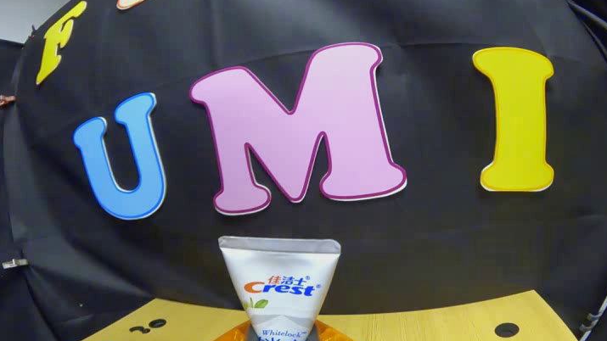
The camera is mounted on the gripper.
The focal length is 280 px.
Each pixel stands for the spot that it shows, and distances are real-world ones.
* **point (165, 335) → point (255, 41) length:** 0.82 metres
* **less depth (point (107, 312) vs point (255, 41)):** Point (255, 41)
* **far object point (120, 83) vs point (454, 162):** Point (120, 83)
